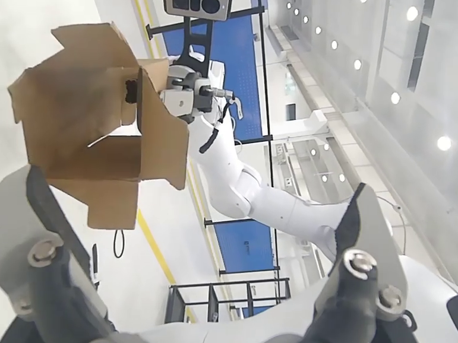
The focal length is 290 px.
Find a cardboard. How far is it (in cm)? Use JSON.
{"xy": [69, 101], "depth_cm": 22.3}
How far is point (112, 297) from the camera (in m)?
1.67
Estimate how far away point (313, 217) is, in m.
0.60
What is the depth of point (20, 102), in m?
0.17
